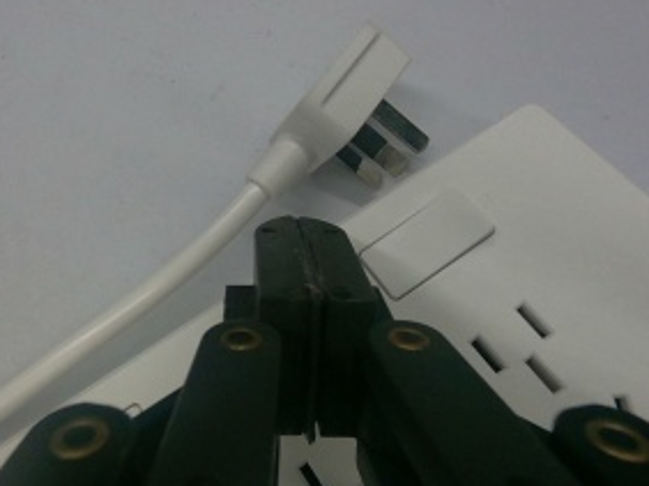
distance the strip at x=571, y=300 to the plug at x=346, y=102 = 67 mm
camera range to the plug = 124 mm
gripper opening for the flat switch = 13 mm
